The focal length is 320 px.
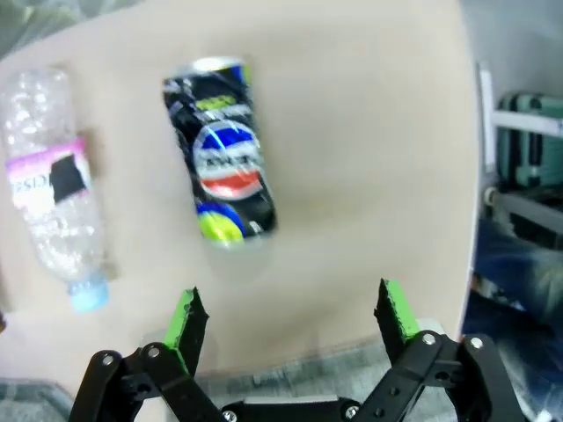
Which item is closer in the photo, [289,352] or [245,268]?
[245,268]

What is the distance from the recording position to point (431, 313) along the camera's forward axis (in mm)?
306

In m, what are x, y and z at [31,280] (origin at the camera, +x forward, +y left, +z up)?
(0.218, 0.221, -0.055)

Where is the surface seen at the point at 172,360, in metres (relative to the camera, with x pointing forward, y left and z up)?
(0.092, 0.035, -0.046)

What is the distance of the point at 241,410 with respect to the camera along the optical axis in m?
0.076

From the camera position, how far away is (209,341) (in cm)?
26.7

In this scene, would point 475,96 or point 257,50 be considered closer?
point 257,50

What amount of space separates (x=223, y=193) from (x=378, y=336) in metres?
0.221

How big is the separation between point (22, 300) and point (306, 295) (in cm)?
26.7

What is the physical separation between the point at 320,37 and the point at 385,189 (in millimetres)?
129

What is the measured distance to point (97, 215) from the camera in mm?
197

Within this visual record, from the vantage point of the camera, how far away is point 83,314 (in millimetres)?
237

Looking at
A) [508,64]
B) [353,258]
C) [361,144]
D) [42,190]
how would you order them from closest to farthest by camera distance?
1. [42,190]
2. [361,144]
3. [353,258]
4. [508,64]

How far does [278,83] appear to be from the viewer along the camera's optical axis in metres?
0.211

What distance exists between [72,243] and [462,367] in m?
0.218

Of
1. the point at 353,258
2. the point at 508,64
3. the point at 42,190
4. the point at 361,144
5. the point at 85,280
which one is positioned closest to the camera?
the point at 42,190

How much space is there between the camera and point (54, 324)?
0.236 metres

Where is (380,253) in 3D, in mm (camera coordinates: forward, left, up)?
(268, -85, -32)

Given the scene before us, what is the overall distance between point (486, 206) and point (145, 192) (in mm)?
1460

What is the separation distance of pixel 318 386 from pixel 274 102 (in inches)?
9.33

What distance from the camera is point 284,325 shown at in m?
0.275

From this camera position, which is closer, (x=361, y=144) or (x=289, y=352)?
(x=361, y=144)

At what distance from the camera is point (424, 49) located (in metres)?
0.219
